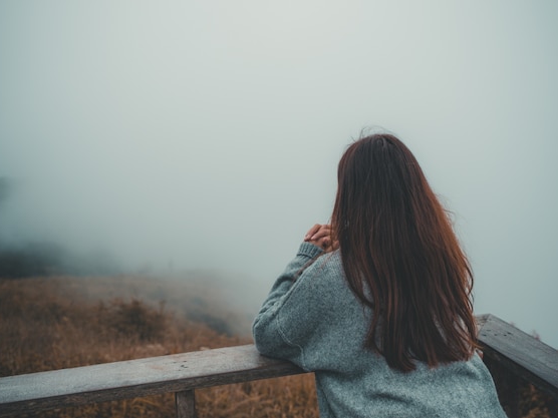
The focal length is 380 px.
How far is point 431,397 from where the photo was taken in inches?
41.4

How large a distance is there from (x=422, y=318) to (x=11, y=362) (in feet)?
10.8

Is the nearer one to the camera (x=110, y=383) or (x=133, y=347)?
(x=110, y=383)

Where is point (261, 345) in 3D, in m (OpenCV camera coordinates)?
(-0.06, 0.46, 1.26)

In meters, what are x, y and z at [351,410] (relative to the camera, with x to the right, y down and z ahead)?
(0.21, 0.58, 1.09)

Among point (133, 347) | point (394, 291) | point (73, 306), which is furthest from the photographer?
point (73, 306)

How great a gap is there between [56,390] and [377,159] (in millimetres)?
1188

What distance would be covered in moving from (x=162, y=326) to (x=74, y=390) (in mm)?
3716

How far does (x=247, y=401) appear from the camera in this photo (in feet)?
8.73

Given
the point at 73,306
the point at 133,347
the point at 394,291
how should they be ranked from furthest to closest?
1. the point at 73,306
2. the point at 133,347
3. the point at 394,291

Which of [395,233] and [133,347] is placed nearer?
[395,233]

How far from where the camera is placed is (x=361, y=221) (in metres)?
1.16

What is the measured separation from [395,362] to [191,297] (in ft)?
19.5

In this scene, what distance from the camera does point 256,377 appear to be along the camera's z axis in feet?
4.17

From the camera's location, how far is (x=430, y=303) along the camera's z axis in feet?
3.69

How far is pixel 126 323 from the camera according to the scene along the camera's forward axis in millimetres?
4474

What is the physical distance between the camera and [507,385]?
1.59m

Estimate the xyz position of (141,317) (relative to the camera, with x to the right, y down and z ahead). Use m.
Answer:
(-1.65, 1.30, 4.54)

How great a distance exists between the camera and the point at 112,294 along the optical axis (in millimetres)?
5833

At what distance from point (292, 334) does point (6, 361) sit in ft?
10.0

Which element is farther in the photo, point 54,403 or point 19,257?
point 19,257

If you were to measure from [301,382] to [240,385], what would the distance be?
0.50 meters

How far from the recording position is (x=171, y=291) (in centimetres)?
651
